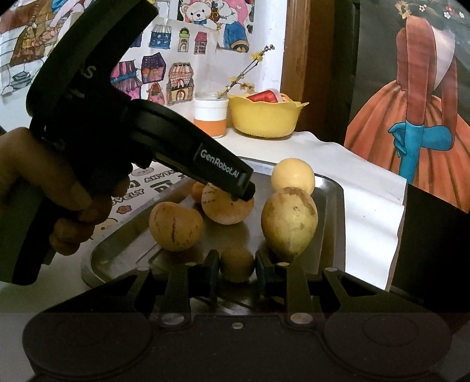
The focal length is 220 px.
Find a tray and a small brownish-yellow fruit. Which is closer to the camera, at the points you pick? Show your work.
Tray: pixel (128, 247), depth: about 18.5 cm
Small brownish-yellow fruit: pixel (176, 227), depth: about 16.3 cm
Compare the depths: 16.3 < 18.5
Answer: small brownish-yellow fruit
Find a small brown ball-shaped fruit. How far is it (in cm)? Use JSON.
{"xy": [237, 261], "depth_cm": 13.4}
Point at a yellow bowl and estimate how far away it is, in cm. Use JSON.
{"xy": [266, 120], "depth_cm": 48.1}
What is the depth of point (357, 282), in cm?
7.4
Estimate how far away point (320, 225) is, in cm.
23.3
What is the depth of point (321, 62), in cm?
58.5
